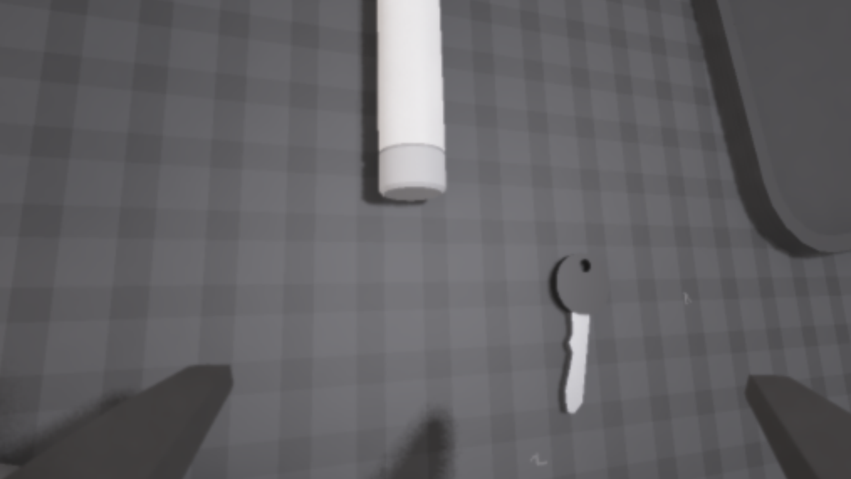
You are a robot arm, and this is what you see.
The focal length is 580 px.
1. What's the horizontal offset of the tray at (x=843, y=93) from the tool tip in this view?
148 millimeters to the right.
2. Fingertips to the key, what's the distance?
86 millimeters.
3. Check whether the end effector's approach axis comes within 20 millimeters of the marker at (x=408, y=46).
No.
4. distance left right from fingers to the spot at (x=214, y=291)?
64 millimeters to the left.
